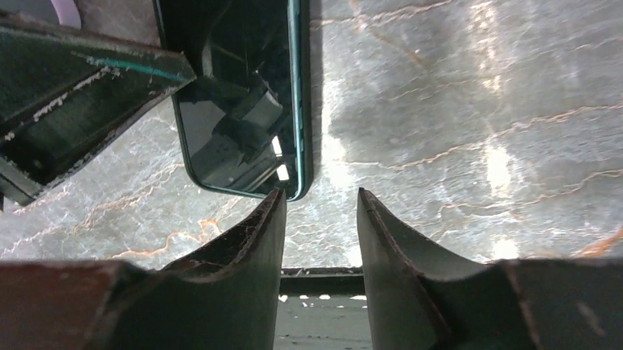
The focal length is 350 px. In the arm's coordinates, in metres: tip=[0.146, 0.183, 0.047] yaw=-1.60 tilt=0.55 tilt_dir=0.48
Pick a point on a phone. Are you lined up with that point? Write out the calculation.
Phone: at (231, 7)
Where the gripper would land: (344, 160)
Offset right in the picture ≈ -0.051 m
Offset up in the picture ≈ 0.076 m
Picture right, in the arm's axes = (cos(yaw), sin(yaw)) = (cos(-1.60), sin(-1.60)) = (-0.029, -1.000)
Picture up, in the arm's axes = (-sin(yaw), cos(yaw)) = (1.000, -0.029)
Move = offset right × picture right + offset up × picture up = -0.051 × (-0.029, -1.000) + 0.076 × (1.000, -0.029) = (0.077, 0.049) m
Goal = tip + move = (0.146, 0.183) + (0.077, 0.049) = (0.223, 0.232) m
Length of the move = √(0.077² + 0.049²) = 0.091 m
Lined up (within 0.02 m)? 0.091 ≥ 0.02, so no
